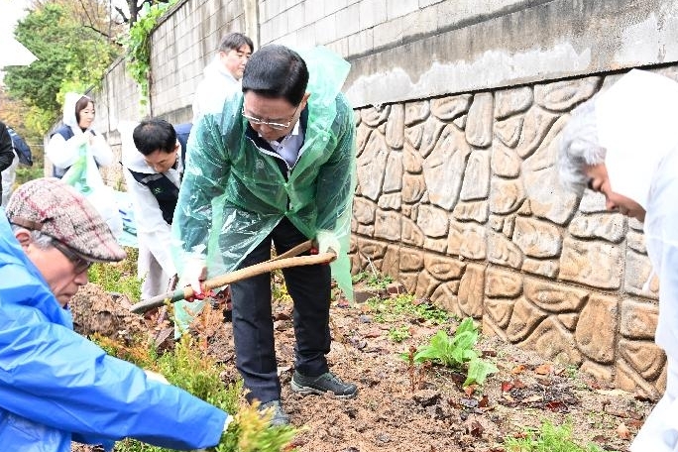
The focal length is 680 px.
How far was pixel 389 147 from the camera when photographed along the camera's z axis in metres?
5.96

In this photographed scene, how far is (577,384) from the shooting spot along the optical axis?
3.85m

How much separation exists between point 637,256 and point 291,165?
6.09 feet

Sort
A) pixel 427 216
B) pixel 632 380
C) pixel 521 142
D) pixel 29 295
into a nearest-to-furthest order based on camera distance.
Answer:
pixel 29 295, pixel 632 380, pixel 521 142, pixel 427 216

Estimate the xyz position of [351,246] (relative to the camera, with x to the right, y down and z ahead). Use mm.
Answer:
(124, 205, 6767)

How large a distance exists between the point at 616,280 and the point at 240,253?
2.04 m

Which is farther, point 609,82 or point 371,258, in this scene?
point 371,258

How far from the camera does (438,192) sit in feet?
17.2

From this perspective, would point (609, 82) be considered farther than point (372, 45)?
No

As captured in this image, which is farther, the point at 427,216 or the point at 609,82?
the point at 427,216

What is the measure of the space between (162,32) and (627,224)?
1252cm

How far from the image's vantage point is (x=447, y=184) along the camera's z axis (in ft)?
16.8

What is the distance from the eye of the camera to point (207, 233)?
3.53 metres

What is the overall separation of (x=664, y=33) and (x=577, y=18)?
23.3 inches

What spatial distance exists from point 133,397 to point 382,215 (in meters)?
4.40

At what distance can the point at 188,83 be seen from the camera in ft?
40.2

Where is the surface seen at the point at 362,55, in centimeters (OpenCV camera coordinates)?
(21, -153, 617)

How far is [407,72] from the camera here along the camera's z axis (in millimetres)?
5513

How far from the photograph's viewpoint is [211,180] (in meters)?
3.37

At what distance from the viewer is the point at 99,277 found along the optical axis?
7.29m

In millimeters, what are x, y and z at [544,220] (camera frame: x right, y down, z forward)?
(1262, -32, 4163)

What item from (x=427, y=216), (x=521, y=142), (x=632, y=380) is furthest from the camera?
(x=427, y=216)

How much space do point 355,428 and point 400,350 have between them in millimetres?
1161
